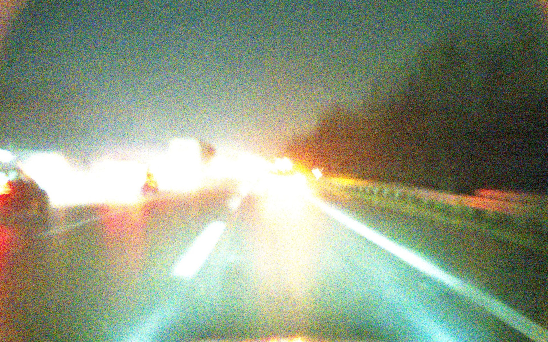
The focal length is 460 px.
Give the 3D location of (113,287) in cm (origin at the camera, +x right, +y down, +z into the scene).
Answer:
(-210, 145, 586)

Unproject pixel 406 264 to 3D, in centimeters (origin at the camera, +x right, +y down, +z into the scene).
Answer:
(207, 148, 742)

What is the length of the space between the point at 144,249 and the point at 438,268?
5140mm

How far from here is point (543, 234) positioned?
9.95m

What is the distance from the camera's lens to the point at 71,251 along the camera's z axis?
8.53m

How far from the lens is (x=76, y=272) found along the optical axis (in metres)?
6.81

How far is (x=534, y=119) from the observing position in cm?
1635

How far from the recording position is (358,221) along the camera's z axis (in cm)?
1326

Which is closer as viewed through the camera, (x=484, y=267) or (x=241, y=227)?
(x=484, y=267)

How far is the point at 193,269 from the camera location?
7.05 m

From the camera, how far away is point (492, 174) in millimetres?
18469

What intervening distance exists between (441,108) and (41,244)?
71.0 ft

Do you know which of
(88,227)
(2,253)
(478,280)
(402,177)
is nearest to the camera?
(478,280)

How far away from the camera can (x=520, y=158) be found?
1720 centimetres

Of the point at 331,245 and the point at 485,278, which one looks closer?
the point at 485,278

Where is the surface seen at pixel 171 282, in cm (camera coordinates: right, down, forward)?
(-144, 148, 624)

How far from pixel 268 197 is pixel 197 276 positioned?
564 inches

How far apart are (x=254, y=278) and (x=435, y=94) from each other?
77.9ft

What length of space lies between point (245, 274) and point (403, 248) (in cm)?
364

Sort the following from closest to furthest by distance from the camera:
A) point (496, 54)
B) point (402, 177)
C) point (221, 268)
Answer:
point (221, 268)
point (496, 54)
point (402, 177)

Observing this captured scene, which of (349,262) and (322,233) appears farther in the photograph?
(322,233)

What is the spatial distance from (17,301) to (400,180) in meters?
28.4

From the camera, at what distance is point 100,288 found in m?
5.93
